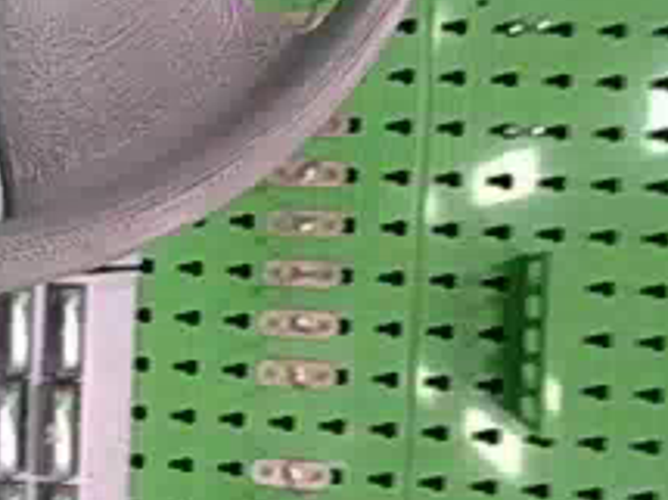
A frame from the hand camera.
the point at (321,405) depth value: 64.8 cm
measured depth of the point at (601,163): 67.1 cm
the point at (424,231) to the point at (411,215) dist: 1.9 cm
real distance the point at (601,163) to the point at (374,312): 25.0 cm
Euclidean the point at (570,489)–the point at (321,405): 24.1 cm
